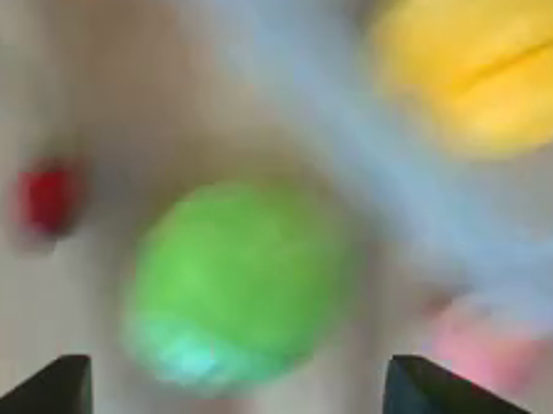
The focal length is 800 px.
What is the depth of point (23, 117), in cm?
20.2
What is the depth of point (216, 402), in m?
0.255
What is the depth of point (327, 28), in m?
0.192
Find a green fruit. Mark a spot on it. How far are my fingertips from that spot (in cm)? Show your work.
Where the fingertips would meet: at (256, 398), depth ≈ 11.0 cm
Green fruit: at (235, 282), depth ≈ 18.4 cm
Ahead = object depth − fingertip depth = 18.4 − 11.0 = 7.4 cm
Right of the fingertips ≈ 0.2 cm
Down from the fingertips ≈ -1.4 cm
Straight-line distance = √(ahead² + right² + down²) = √(7.4² + 0.2² + (-1.4)²) = 7.5 cm
